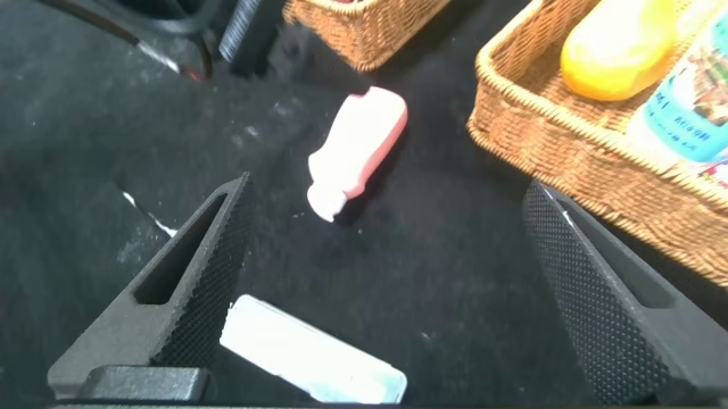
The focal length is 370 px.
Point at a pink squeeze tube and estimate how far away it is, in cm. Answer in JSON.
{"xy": [370, 120], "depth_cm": 29.2}
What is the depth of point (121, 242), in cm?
30.8
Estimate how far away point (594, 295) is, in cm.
8.8
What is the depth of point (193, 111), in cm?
36.9
